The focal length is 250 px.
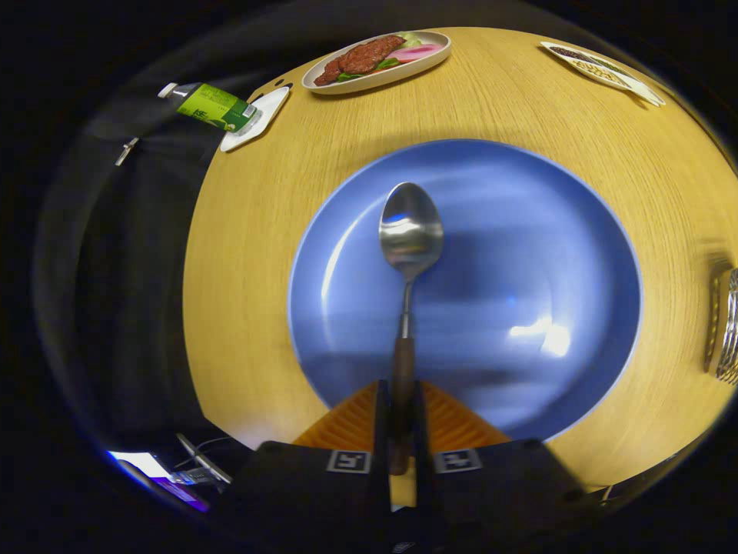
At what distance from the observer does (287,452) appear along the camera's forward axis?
0.062 m

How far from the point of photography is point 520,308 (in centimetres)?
12.0

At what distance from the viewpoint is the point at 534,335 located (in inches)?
4.45

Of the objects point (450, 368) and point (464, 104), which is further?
point (464, 104)

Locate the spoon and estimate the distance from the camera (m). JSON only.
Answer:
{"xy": [408, 254], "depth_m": 0.145}

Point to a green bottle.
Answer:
(211,106)

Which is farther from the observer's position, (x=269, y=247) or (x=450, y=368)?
(x=269, y=247)

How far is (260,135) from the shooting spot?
0.291 metres

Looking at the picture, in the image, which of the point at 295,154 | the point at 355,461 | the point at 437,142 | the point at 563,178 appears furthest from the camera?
the point at 295,154

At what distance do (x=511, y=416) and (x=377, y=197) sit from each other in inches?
7.13

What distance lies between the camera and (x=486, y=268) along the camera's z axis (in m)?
0.132

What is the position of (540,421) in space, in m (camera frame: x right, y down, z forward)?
(0.092, 0.092, 0.093)

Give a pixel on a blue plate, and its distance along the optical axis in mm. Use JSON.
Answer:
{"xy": [564, 231], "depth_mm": 110}

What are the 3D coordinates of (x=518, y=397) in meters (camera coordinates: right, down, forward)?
(0.083, 0.079, 0.109)

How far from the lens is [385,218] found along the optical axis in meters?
0.154

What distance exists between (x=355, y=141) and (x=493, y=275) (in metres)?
0.179

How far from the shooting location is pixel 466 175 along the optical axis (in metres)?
0.140

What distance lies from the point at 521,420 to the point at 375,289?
13.1 centimetres

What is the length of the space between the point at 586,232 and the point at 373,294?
5.49 inches

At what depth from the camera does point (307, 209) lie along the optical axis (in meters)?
0.211
